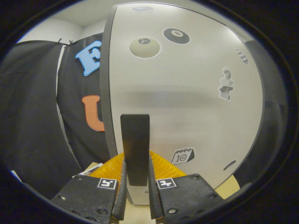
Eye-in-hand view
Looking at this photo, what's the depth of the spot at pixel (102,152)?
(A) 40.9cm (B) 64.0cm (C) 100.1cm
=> B
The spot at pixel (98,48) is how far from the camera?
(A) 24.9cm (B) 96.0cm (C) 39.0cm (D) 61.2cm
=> D
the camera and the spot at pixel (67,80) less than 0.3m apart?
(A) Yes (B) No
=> B
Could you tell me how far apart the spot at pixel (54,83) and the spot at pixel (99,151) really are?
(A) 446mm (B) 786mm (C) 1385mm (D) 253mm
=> B
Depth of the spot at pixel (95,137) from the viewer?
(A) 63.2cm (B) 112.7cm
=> A
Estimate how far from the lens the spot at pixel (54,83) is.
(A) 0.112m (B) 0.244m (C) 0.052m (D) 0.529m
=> D
